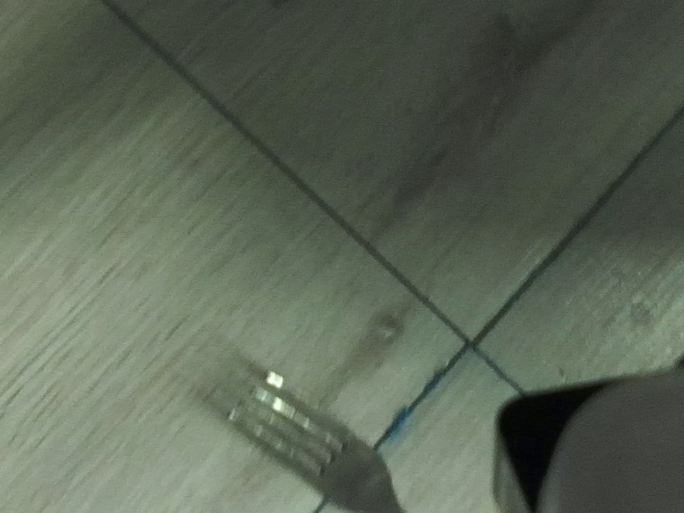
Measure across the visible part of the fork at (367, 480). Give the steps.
Physical size ≈ 2.1 cm
Edges: (345, 509), (383, 460)
Apparent size = √((383 − 345)² + (509 − 460)²) = 62 px
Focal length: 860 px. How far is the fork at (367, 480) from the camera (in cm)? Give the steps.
Depth = focal length × physical size ÷ apparent size = 860 × 2.1 ÷ 62 = 29.1 cm
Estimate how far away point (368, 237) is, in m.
0.285
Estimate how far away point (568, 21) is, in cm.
29.4
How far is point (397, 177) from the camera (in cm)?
28.6
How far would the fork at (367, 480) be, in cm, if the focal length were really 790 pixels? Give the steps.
Depth = focal length × physical size ÷ apparent size = 790 × 2.1 ÷ 62 = 26.8 cm
